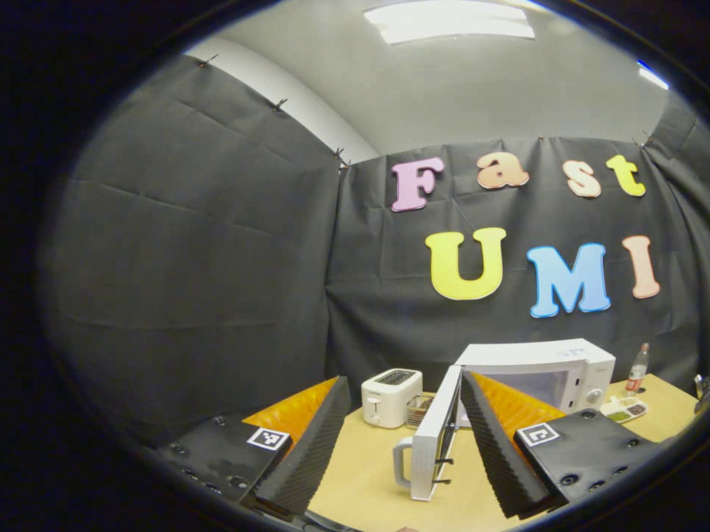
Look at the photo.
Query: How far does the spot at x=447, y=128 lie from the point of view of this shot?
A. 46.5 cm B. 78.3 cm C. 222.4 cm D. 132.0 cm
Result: C. 222.4 cm
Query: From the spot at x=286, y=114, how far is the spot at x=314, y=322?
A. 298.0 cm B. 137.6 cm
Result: B. 137.6 cm
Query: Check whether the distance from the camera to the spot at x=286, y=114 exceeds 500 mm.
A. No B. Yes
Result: B. Yes
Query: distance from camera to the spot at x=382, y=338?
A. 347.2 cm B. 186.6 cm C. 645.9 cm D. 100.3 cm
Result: D. 100.3 cm
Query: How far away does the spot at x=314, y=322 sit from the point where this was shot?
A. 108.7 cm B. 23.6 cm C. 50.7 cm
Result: A. 108.7 cm
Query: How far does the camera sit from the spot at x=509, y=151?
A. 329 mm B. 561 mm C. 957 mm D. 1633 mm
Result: C. 957 mm
